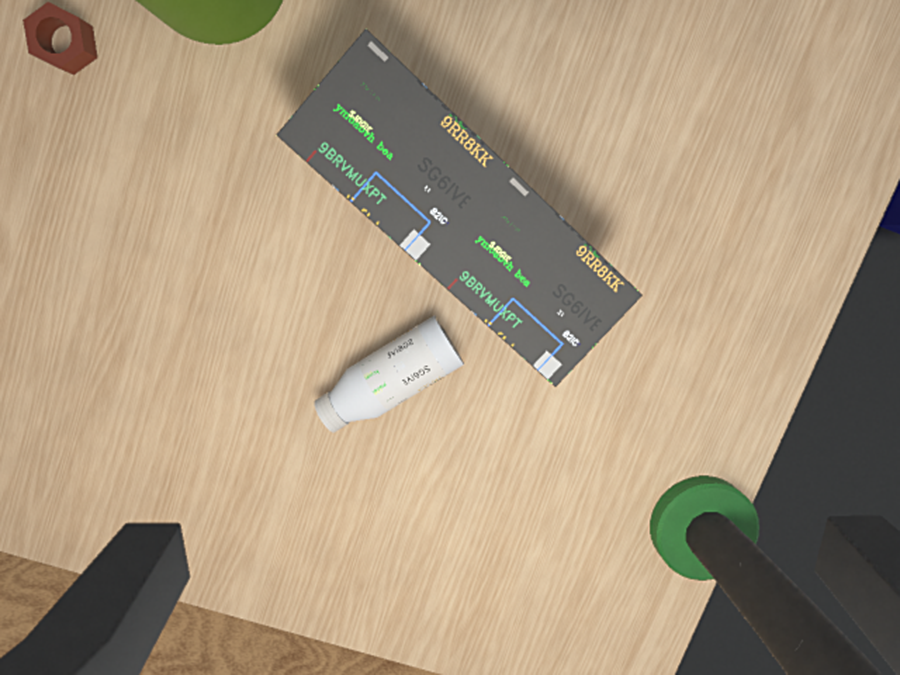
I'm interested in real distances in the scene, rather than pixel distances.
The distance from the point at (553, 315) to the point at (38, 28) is 414mm.
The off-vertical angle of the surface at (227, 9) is 0°.
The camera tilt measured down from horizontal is 79°.
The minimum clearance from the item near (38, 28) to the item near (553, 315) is 171mm.
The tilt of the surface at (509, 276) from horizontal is 0°.
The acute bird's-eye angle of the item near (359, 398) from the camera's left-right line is 32°.
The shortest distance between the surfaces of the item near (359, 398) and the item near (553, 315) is 27mm.
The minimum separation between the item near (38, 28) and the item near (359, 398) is 294mm.
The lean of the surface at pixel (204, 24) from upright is 0°.
